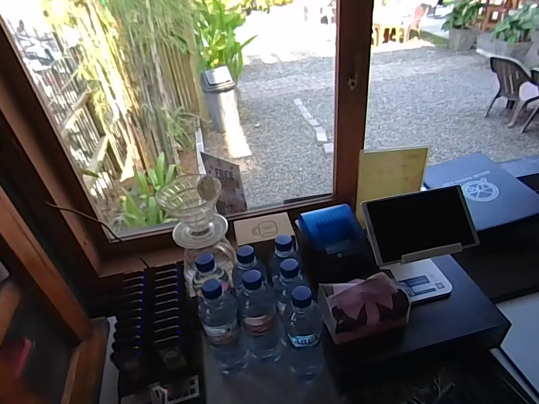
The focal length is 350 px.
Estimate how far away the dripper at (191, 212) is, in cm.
67.8
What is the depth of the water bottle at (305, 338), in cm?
61.0
